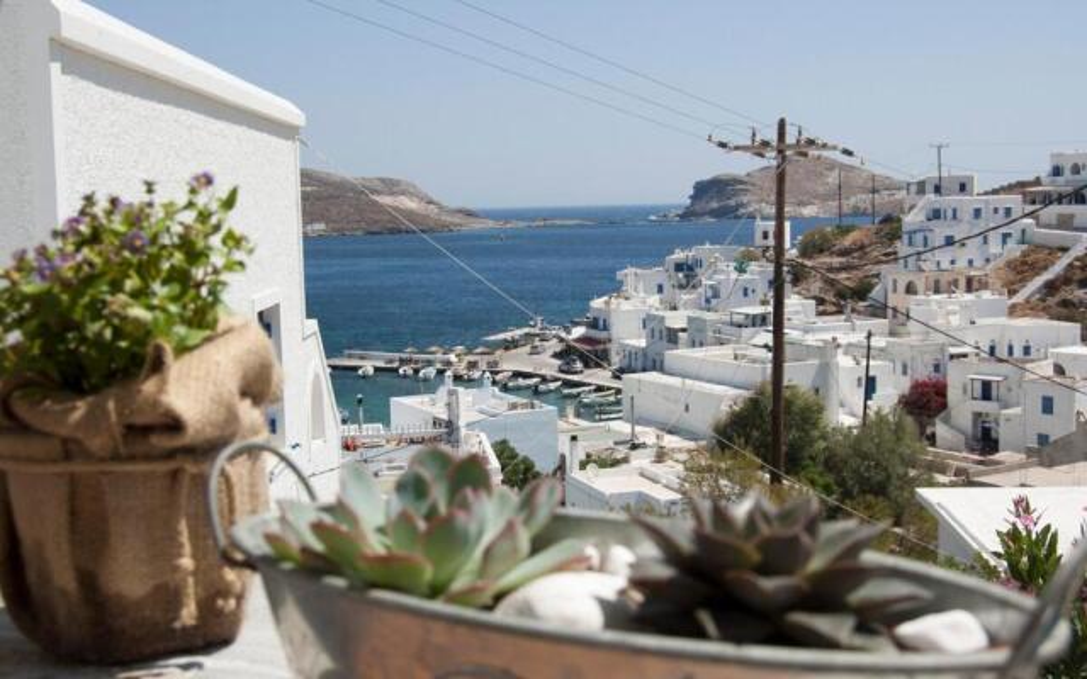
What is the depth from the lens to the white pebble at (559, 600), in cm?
160.4
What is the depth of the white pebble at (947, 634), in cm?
146.2
